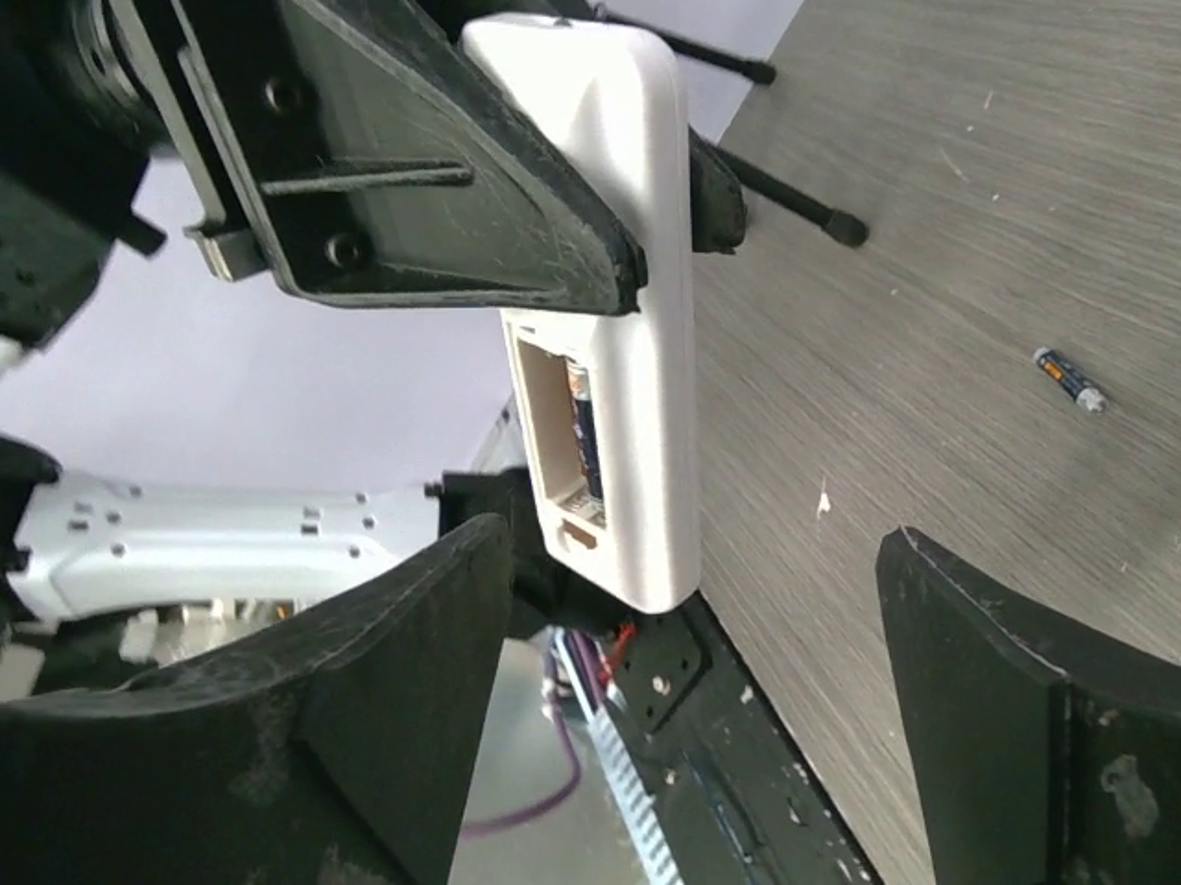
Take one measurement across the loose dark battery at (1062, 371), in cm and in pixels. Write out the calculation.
Real size ≈ 4.0 cm
Opposite edges: (1040, 348), (1101, 410)
Size in pixels = √((1101 - 1040)² + (410 - 348)²) = 87 px
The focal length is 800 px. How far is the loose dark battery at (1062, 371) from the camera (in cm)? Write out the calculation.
Depth = focal length × real size / size in pixels = 800 × 4.0 / 87 = 36.8 cm
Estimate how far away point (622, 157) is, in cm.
13.0
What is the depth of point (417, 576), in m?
0.108
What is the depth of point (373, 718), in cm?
8.6
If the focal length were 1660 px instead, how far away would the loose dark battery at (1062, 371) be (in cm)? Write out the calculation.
Depth = focal length × real size / size in pixels = 1660 × 4.0 / 87 = 76.3 cm
